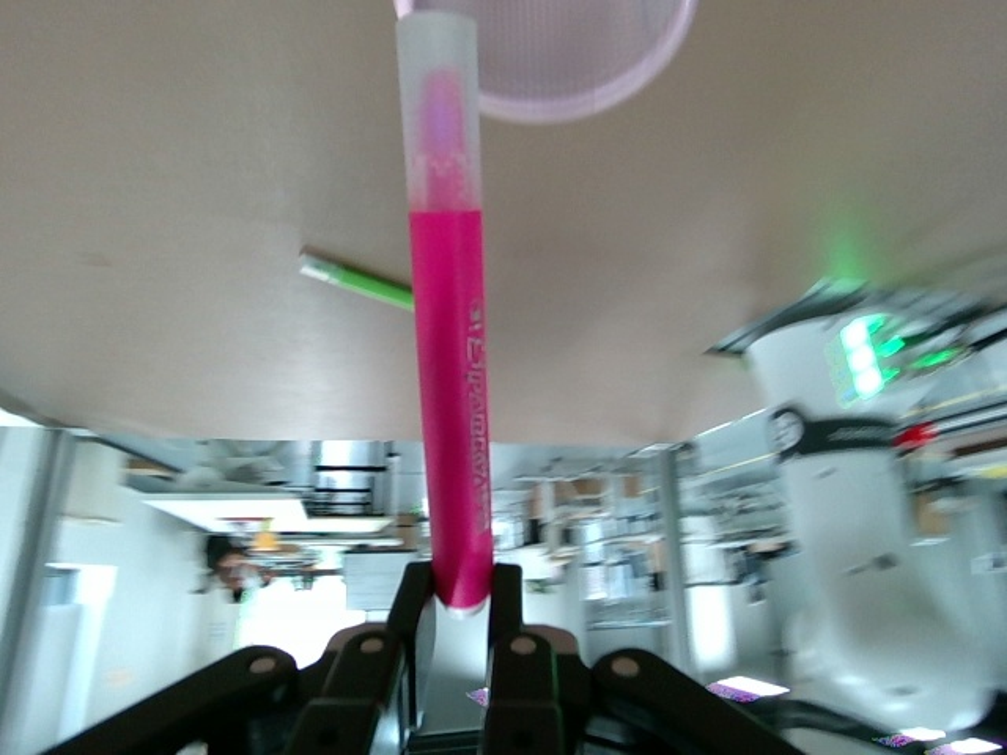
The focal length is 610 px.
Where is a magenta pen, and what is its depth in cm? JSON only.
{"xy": [438, 74], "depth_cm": 11.0}
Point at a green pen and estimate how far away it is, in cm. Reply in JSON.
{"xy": [351, 279], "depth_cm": 52.5}
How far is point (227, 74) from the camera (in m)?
0.317
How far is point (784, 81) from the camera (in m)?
0.332
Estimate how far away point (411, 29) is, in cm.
10.8
